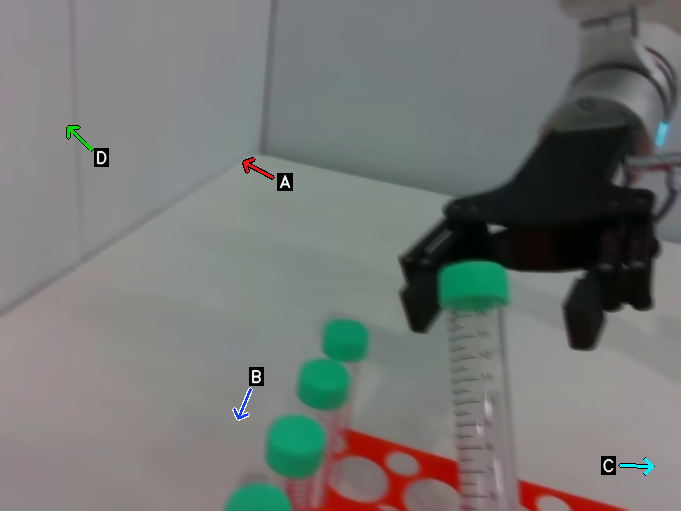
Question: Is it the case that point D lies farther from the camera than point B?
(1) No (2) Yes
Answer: (2) Yes

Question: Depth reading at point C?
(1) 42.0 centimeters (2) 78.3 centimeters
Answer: (1) 42.0 centimeters

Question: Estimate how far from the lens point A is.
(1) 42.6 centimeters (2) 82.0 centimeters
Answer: (2) 82.0 centimeters

